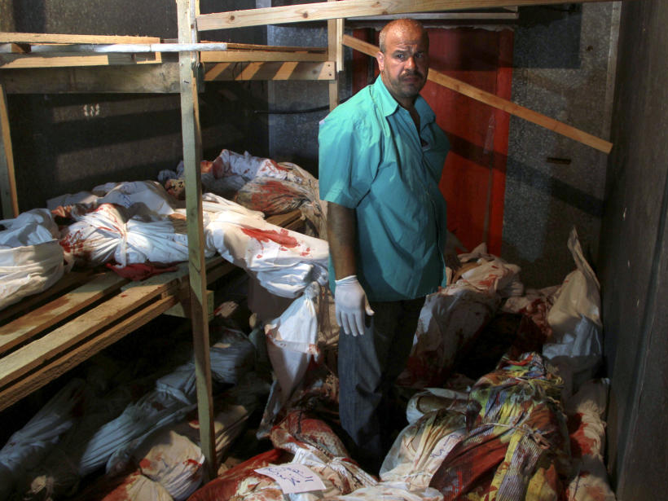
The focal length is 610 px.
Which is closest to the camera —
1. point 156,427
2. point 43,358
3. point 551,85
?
point 43,358

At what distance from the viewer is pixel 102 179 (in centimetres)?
333

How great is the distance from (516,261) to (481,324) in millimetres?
1342

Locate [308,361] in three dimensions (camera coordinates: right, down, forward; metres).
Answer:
(-0.12, 0.51, 2.80)

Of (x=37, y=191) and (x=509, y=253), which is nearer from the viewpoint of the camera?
(x=37, y=191)

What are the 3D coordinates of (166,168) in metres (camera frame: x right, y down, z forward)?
(-1.04, -0.51, 3.82)

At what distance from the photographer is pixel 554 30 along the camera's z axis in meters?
4.00

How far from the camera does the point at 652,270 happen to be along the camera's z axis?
1.79 meters

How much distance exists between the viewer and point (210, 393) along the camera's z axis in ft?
8.18

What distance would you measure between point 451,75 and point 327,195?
2536 millimetres

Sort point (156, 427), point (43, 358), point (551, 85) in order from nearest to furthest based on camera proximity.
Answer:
point (43, 358), point (156, 427), point (551, 85)

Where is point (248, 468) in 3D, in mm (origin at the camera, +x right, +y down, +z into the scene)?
(-334, 846, 2391)

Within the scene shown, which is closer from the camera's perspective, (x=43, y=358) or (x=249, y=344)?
(x=43, y=358)

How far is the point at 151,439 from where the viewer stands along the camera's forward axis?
2.52m

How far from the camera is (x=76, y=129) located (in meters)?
3.12

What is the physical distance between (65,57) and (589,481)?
246 cm

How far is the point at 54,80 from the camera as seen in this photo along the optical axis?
2.54 meters

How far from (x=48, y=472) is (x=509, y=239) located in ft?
11.0

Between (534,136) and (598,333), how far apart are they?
5.58 ft

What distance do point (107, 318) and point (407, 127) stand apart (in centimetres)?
127

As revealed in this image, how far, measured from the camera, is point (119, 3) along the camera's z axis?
3.24 m

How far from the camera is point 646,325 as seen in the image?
5.90 ft
